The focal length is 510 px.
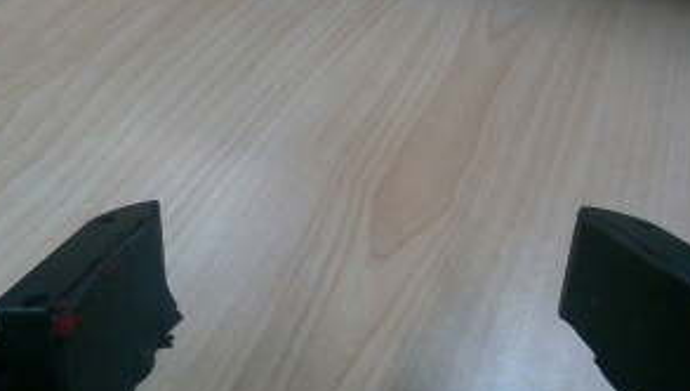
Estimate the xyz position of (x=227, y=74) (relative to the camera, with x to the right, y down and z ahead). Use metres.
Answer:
(-0.044, -0.045, 0.192)

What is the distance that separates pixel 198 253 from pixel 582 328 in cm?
9.8

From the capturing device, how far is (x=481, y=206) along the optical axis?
16.8 cm

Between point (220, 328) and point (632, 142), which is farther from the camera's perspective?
point (632, 142)

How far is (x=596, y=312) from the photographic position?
89mm

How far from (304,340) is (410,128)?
0.293 ft

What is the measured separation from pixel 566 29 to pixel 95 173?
209mm

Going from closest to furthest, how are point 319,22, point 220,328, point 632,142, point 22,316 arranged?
point 22,316 < point 220,328 < point 632,142 < point 319,22

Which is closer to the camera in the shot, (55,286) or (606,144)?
(55,286)

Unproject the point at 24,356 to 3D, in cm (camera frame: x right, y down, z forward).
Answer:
(-4.0, 2.0, 6.1)

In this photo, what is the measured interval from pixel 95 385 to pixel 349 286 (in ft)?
0.270

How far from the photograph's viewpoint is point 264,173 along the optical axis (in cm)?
16.4

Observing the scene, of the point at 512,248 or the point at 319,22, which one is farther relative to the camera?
the point at 319,22

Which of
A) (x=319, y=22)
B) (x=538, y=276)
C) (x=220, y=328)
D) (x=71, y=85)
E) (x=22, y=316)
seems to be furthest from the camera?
(x=319, y=22)

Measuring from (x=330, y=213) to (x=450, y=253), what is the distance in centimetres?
3.8

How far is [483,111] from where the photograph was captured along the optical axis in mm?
197

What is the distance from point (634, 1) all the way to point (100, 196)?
26.5 centimetres

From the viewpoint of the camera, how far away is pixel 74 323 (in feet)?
0.211

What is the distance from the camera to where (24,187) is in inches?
5.84

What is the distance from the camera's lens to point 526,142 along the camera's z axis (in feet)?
0.622

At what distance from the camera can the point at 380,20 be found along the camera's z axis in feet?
0.745

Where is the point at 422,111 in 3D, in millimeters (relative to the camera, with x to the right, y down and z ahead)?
(28, -31, 193)

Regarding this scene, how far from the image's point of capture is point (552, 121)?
0.652 ft
